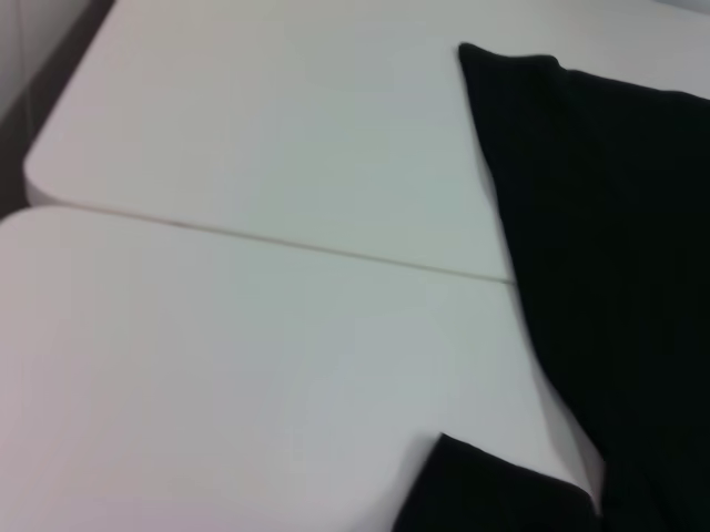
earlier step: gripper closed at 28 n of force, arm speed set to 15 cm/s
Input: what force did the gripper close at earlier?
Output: the gripper closed at 28 n.
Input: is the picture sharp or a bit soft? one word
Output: soft
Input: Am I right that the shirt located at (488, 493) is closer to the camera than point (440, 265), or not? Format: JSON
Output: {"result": true}
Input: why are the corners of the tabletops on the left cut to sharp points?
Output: they aren't, they're rounded
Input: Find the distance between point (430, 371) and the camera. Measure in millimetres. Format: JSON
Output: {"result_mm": 312}
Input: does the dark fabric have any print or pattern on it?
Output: no, it looks plain with no visible print or pattern.
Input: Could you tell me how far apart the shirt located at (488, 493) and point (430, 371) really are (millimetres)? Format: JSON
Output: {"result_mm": 61}
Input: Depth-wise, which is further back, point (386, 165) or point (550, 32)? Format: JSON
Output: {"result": "point (550, 32)"}
